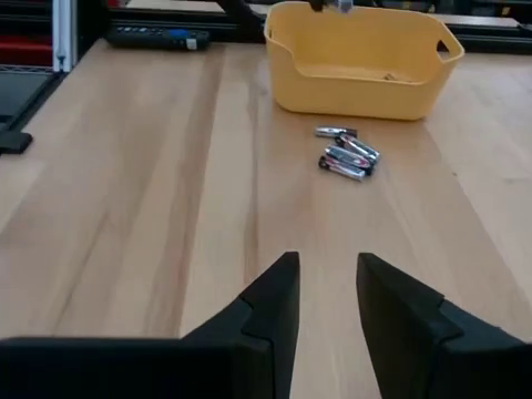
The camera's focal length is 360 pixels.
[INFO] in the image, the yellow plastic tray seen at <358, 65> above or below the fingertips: above
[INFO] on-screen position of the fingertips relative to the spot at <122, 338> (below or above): above
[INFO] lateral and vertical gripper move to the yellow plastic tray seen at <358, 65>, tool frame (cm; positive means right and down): 7, -6
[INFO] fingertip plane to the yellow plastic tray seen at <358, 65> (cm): 41
